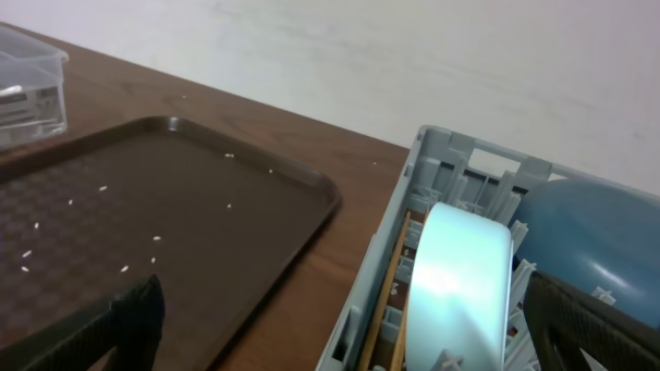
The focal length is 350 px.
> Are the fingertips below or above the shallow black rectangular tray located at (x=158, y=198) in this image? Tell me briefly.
The fingertips appear below the shallow black rectangular tray located at (x=158, y=198) in the image.
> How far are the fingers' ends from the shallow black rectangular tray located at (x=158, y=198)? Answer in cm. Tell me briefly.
Looks like 33.4cm.
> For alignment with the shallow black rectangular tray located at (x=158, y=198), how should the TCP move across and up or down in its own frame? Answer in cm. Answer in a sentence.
Move 19.6cm left and 10.5cm down.
